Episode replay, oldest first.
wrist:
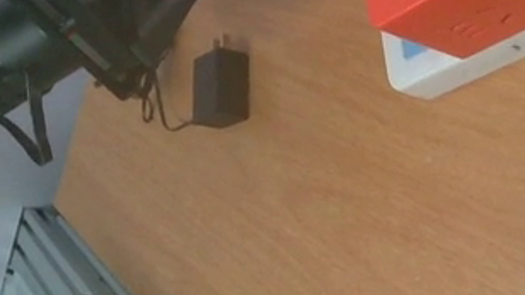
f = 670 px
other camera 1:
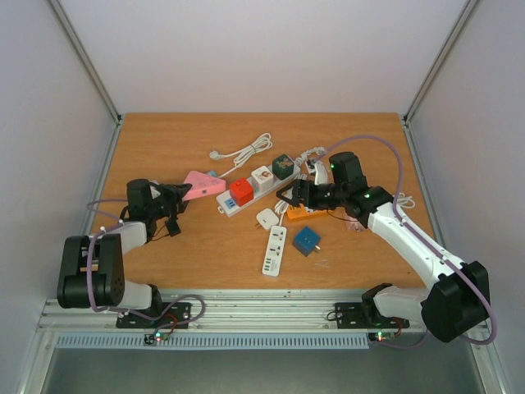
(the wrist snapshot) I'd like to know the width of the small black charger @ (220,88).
~40 mm

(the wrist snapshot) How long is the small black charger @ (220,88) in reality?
~56 mm

